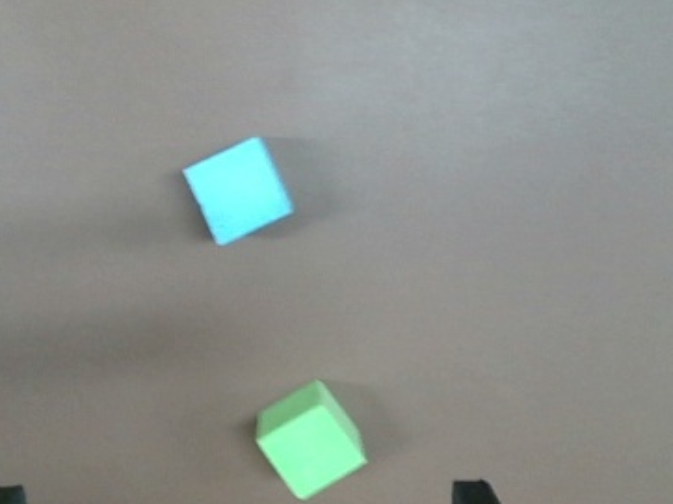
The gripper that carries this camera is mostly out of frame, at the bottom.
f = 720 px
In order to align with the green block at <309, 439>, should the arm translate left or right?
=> Right
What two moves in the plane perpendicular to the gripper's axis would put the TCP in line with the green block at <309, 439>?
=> 2.9 centimetres to the right, 14.5 centimetres down
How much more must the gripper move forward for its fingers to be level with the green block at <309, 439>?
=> 37.2 centimetres
